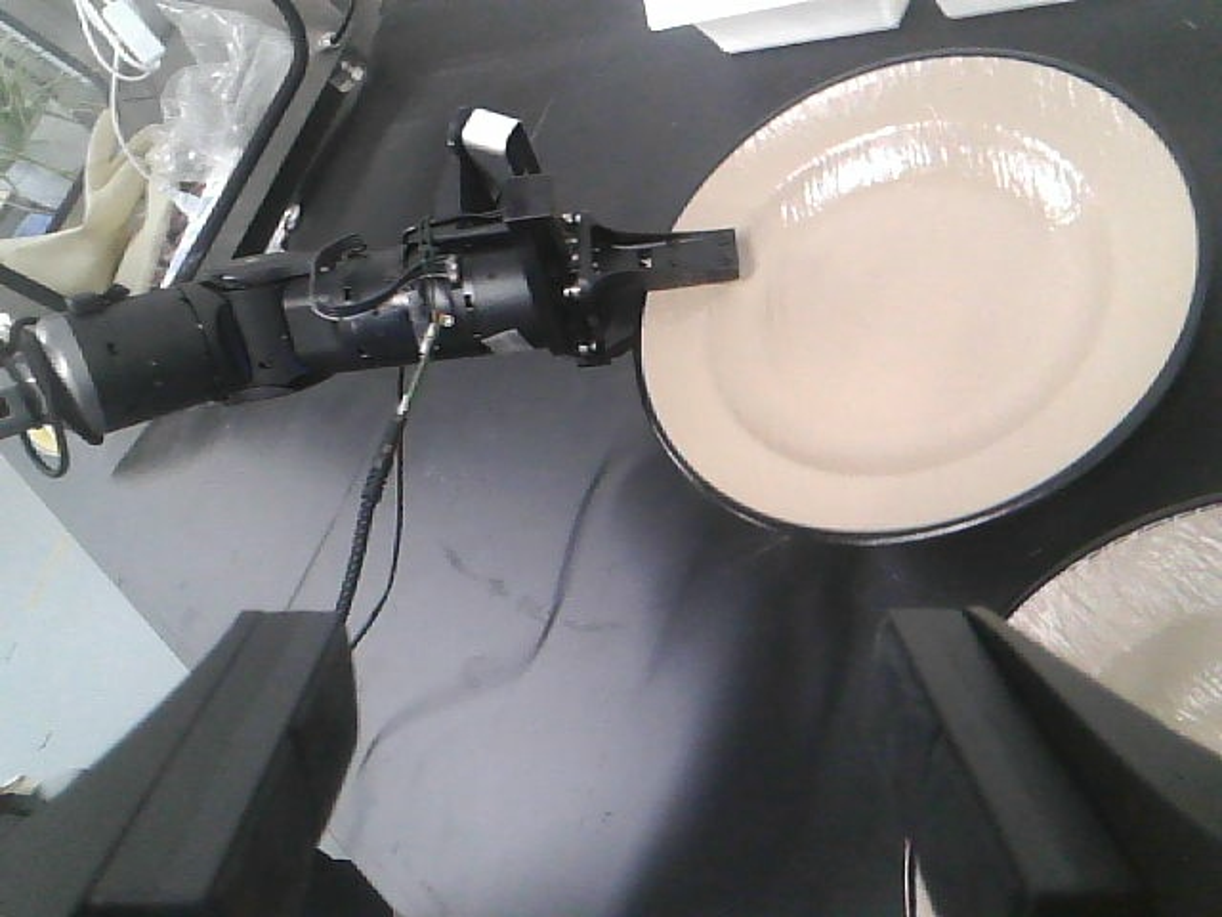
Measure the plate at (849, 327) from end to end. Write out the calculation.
Actual size ~ 21.8 cm
Endpoints: (652, 412), (1186, 183)
Size in pixels = sqrt((1186 - 652)**2 + (412 - 183)**2) = 581 px
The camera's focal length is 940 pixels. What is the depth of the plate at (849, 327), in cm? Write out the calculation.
Depth = focal length * actual size / size in pixels = 940 * 21.8 / 581 = 35.3 cm
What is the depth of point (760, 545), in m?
0.440
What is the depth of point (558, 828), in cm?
44.2
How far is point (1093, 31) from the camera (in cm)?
45.1
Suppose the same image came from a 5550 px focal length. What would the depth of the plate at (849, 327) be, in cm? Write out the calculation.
Depth = focal length * actual size / size in pixels = 5550 * 21.8 / 581 = 208.2 cm
